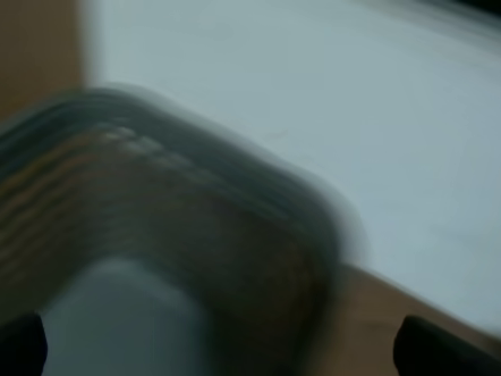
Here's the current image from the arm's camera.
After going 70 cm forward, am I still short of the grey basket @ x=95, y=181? nope
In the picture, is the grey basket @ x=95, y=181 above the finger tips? yep
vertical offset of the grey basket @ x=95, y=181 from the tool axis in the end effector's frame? 8.5 cm down
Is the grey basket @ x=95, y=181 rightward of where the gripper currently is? nope
